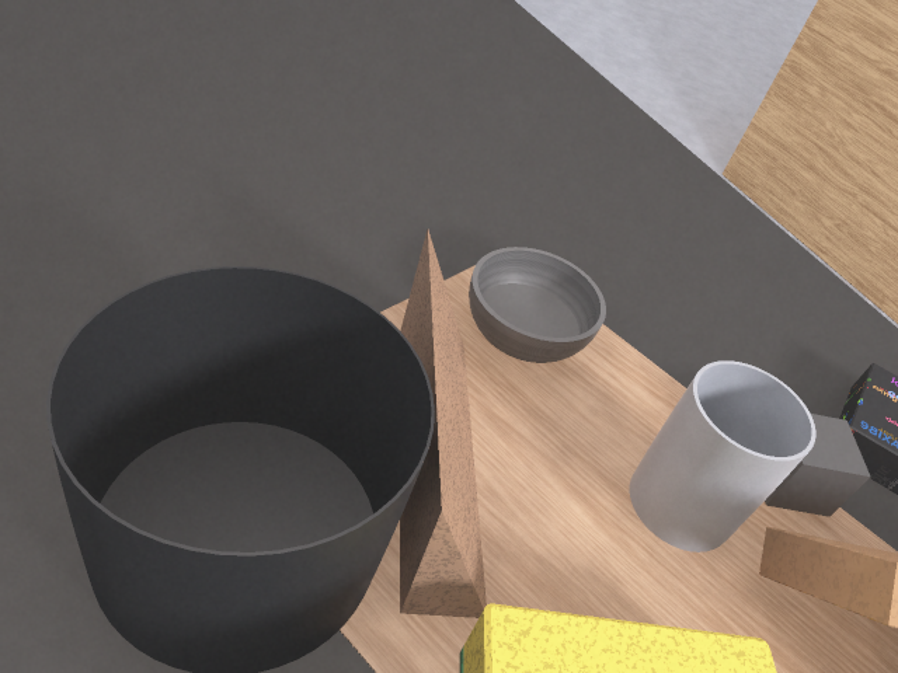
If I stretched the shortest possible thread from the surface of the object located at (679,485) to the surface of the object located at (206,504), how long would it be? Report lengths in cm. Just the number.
11.4

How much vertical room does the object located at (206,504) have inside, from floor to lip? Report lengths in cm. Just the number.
8.3

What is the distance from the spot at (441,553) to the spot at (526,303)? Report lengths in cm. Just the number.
19.7

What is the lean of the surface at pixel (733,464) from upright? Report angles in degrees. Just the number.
0

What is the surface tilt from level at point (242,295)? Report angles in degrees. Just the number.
88

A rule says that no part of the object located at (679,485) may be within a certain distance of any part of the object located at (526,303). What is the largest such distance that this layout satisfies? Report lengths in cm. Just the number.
6.2

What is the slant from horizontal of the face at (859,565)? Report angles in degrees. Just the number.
90

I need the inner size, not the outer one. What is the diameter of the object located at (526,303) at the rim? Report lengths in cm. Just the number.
6.7

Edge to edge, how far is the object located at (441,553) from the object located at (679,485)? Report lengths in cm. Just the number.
7.3

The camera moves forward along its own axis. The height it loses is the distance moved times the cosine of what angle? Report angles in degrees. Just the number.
47

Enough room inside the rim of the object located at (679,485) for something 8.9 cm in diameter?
No.

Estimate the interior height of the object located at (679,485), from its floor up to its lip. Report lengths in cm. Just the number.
6.4

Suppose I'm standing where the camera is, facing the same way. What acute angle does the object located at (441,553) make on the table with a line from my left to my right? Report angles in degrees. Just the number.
87

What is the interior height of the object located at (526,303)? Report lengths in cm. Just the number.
2.0

